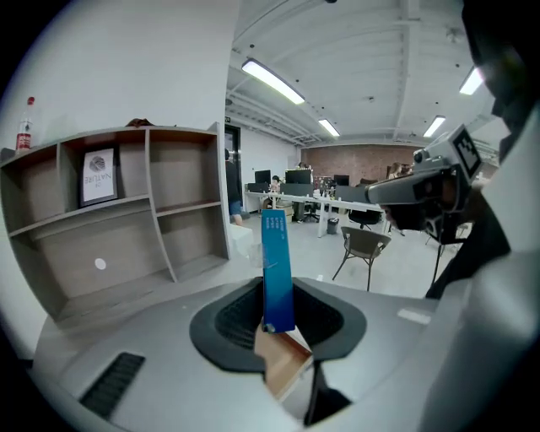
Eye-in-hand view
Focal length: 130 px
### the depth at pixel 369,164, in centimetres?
417 centimetres.

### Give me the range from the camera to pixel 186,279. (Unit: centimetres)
44 centimetres.

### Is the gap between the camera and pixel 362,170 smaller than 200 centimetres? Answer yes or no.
No.

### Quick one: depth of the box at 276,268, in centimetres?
9 centimetres.

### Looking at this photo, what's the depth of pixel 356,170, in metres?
4.54 metres.

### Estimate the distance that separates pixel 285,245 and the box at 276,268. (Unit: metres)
0.02 metres.

